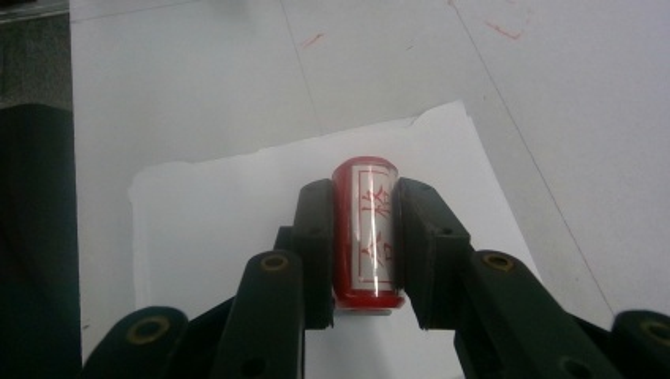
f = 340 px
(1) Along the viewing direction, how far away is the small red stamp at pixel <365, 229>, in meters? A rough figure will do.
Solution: around 0.09 m
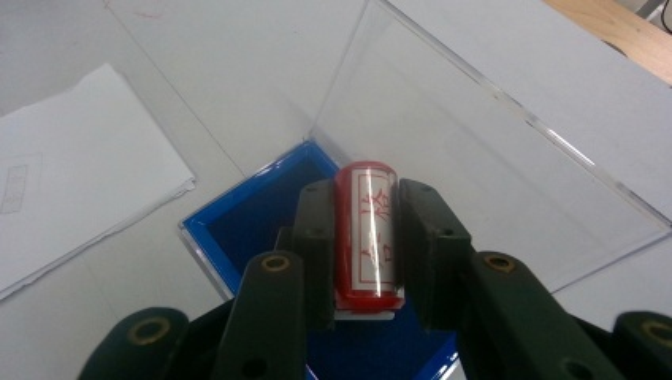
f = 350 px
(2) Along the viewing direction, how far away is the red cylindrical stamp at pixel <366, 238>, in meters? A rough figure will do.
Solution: around 0.09 m
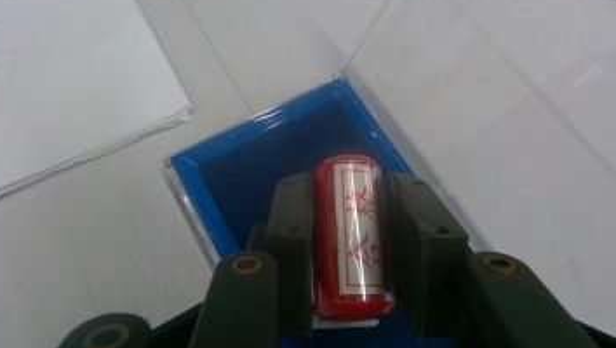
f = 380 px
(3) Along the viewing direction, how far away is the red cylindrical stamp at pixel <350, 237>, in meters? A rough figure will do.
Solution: around 0.09 m
